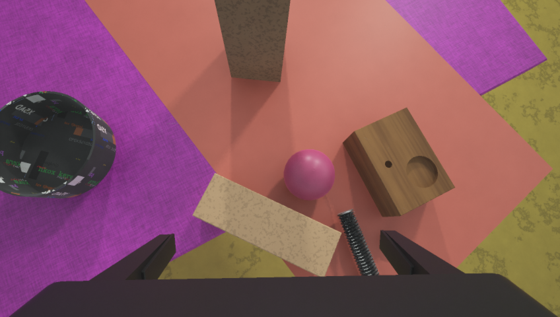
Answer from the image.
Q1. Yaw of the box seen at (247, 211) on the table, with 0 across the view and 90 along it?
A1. 25 degrees

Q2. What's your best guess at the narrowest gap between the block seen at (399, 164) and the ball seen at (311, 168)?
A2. 3.5 centimeters

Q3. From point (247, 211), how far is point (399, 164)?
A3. 17.0 centimeters

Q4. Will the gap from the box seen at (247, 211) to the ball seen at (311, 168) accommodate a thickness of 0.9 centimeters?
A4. yes

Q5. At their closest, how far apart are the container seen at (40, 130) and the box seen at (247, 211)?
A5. 12.0 centimeters

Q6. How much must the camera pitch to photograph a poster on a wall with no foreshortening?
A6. 76 degrees

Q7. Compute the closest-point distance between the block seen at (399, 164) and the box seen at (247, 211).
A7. 6.3 centimeters

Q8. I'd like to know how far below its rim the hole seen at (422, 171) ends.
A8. 0.5 centimeters

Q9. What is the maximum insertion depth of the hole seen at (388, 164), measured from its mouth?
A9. 0.6 centimeters

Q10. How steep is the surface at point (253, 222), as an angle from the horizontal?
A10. 0 degrees

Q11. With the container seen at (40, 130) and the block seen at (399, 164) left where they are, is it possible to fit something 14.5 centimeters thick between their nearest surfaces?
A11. yes

